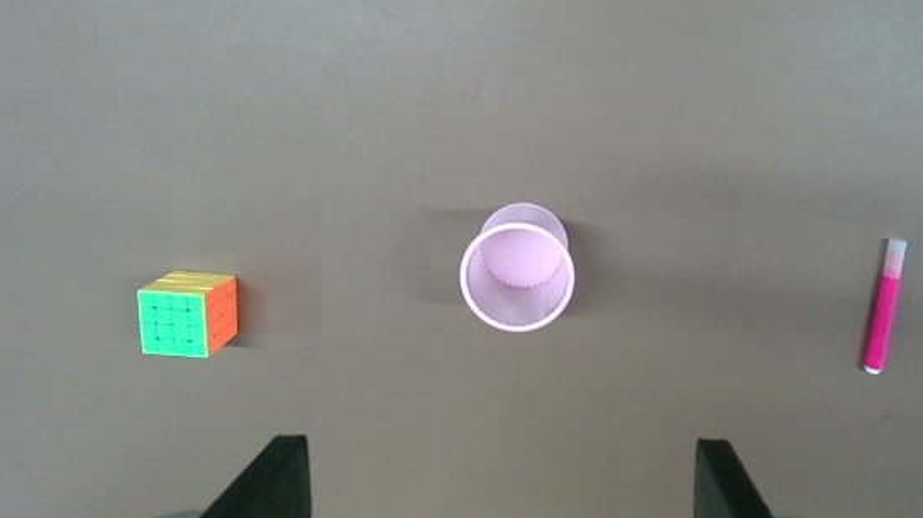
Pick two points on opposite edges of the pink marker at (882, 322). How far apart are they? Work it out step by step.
Real size ~ 13.2 cm
Opposite edges: (872, 373), (899, 238)
Size in pixels = sqrt((899 - 872)**2 + (373 - 238)**2) = 138 px
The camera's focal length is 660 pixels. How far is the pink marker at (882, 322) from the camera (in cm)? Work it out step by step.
Depth = focal length * real size / size in pixels = 660 * 13.2 / 138 = 63.1 cm
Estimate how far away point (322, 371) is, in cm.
64.8
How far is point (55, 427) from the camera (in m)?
0.67
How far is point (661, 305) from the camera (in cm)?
62.6
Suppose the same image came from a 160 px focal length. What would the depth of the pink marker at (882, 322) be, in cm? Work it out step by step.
Depth = focal length * real size / size in pixels = 160 * 13.2 / 138 = 15.3 cm
